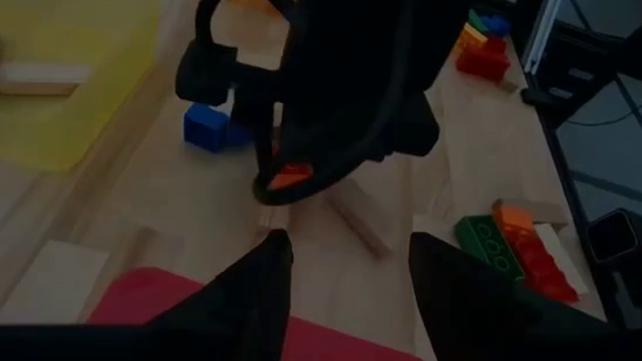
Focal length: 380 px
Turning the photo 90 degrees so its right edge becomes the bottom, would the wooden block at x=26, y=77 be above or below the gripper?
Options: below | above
above
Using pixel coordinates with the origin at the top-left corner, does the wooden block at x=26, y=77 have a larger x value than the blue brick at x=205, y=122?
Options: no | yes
no
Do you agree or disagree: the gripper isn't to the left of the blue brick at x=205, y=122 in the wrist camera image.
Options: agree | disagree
agree
